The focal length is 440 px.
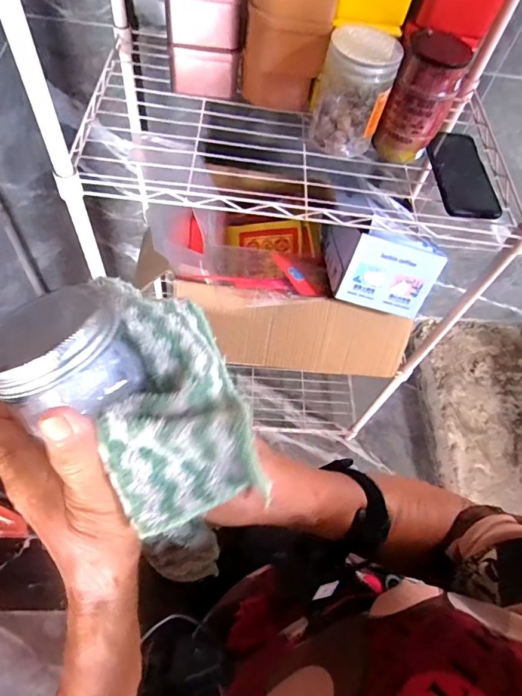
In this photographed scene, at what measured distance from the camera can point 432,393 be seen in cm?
127.0

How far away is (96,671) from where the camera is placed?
22.9cm

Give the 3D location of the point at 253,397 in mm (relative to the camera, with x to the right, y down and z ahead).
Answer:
(-21, 138, 1222)

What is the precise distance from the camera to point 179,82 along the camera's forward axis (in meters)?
0.608

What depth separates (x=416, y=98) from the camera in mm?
532

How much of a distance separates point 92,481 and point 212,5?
1.929ft

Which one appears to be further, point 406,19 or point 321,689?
point 406,19

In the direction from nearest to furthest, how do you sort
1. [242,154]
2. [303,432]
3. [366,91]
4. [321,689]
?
[321,689]
[366,91]
[242,154]
[303,432]

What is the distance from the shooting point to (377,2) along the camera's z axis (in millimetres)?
567

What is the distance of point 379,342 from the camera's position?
687mm

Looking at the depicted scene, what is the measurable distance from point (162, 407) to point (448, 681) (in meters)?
0.185

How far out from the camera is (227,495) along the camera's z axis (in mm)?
220

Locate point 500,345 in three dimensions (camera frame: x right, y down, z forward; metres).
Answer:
(0.762, -0.009, 1.393)

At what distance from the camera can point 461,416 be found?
4.011 feet

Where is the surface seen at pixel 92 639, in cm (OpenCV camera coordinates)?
(-8.7, 15.0, 22.6)

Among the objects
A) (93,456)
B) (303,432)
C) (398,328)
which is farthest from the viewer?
(303,432)

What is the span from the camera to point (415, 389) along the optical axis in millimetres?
1328

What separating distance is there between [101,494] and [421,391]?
125.8cm

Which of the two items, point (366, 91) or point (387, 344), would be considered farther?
point (387, 344)

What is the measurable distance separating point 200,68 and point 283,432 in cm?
88.4

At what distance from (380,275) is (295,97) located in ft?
0.997

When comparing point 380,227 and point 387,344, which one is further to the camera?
point 387,344

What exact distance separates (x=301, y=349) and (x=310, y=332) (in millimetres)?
35
